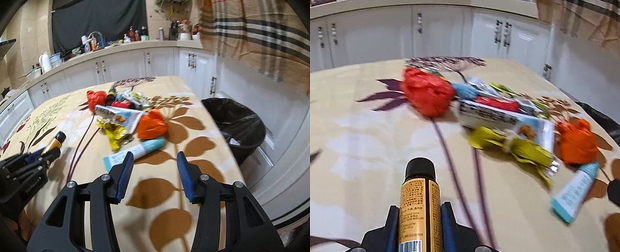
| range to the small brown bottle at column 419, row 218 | 96 mm |
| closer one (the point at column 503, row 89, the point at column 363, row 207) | The point at column 363, row 207 |
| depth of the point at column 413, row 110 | 253 mm |
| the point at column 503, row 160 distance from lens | 198 mm |
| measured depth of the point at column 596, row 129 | 277 mm |
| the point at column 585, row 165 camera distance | 190 mm |
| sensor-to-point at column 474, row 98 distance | 251 mm |
